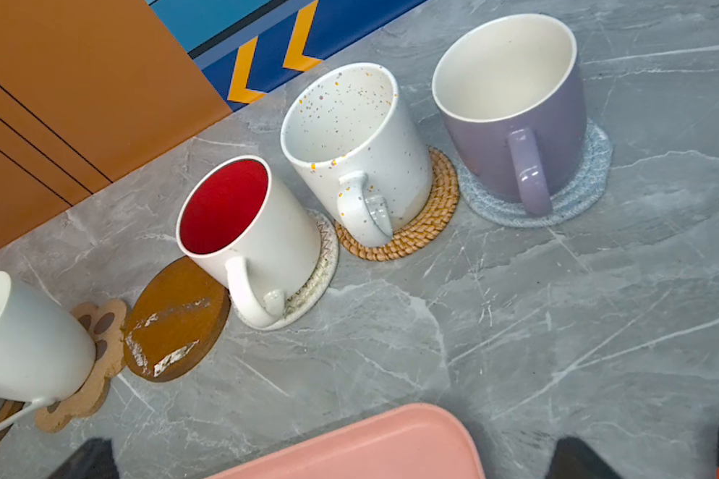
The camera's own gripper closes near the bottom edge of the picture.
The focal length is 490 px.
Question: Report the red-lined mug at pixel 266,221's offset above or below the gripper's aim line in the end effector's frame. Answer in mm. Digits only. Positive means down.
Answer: 83

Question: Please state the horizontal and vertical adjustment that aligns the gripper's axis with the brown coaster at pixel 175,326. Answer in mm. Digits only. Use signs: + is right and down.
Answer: (-136, 201)

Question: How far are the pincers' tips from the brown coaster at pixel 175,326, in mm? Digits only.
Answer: 356

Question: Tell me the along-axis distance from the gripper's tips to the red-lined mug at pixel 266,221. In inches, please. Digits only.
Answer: 8.9

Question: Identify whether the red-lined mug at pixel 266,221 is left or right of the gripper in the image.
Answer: left

